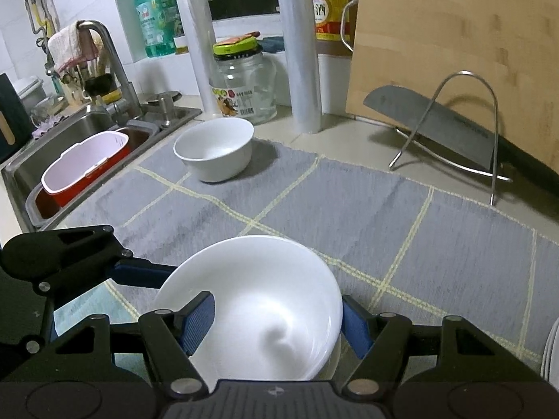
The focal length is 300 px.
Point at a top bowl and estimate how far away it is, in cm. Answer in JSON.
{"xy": [226, 138], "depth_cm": 41.8}
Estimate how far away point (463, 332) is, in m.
0.08
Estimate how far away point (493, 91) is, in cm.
22.4
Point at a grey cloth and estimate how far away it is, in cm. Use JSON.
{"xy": [417, 250], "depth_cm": 27.2}
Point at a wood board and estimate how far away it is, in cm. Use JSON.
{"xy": [434, 16], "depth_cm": 24.5}
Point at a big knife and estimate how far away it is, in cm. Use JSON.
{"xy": [403, 105], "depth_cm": 31.4}
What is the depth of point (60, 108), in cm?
92.3
